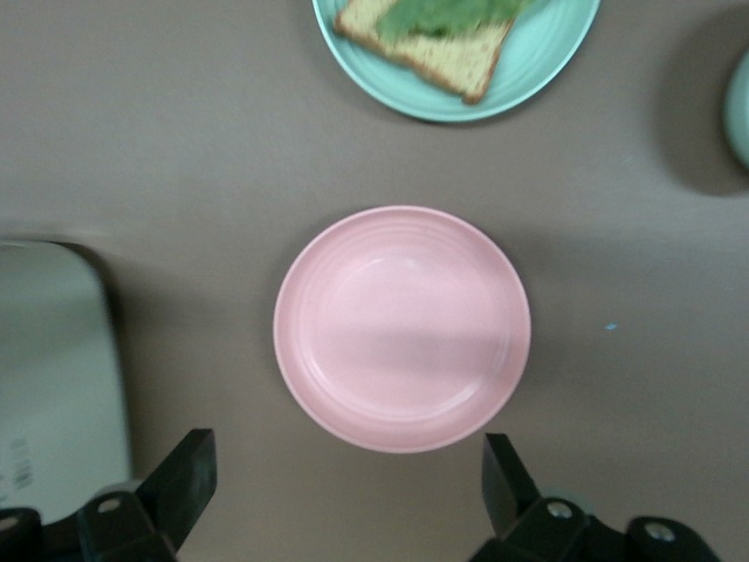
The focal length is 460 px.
### Is the pink plate seen at <402, 322> or the light blue plate seen at <544, 38> nearer my end effector?
pink plate

